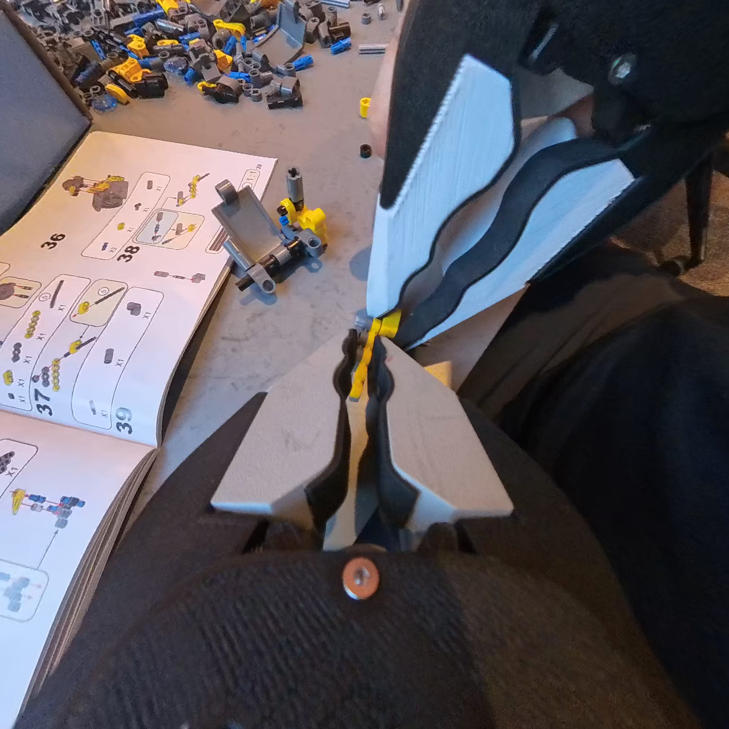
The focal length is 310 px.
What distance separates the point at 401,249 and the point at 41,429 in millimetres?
173

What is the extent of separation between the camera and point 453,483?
69mm

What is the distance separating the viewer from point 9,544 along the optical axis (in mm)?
113

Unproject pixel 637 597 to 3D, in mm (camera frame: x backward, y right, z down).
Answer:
(-115, 102, 87)

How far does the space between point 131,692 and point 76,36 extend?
0.390m

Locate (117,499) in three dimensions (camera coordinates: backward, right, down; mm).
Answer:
(-122, -99, 54)

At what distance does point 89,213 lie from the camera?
18.0cm

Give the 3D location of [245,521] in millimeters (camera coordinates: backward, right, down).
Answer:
(-62, -24, 32)

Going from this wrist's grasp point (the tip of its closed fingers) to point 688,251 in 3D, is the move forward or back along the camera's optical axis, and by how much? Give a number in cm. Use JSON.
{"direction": "forward", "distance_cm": 83.3}

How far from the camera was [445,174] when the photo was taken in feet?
0.295

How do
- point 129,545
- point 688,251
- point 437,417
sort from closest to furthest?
point 129,545 < point 437,417 < point 688,251

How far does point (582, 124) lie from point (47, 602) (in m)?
0.243

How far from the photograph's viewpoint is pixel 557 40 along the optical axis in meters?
0.070

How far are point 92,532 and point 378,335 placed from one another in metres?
0.135

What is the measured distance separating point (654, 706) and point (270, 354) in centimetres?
15.3

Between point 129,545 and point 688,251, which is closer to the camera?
point 129,545

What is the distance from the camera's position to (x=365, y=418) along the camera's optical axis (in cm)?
14.5

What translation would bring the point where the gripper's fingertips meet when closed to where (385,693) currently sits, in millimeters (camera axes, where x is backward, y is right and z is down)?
(113, 3, 57)

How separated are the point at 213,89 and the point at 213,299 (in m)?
0.168

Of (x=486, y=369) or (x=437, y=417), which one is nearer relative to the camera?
(x=437, y=417)

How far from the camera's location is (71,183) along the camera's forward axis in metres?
0.189

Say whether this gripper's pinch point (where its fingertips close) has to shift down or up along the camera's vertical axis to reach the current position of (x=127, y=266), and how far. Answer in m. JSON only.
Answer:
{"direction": "up", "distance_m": 0.037}

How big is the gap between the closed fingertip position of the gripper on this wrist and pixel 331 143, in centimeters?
14.3

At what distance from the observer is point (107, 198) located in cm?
18.5

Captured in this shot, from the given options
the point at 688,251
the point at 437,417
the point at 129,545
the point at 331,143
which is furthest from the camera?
the point at 688,251

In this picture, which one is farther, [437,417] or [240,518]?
[437,417]

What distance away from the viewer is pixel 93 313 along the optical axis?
148mm
